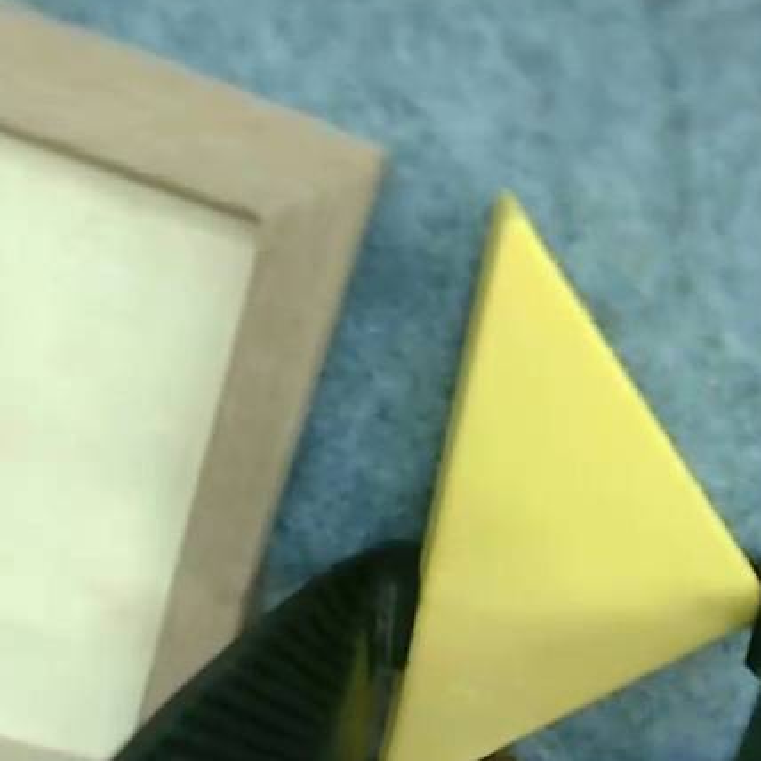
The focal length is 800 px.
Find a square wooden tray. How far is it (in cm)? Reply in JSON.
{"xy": [132, 235], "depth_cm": 9.2}
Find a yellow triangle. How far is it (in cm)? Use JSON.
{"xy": [582, 564], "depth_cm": 10.3}
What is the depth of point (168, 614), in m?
0.113
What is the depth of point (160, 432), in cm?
10.5
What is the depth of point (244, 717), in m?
0.084
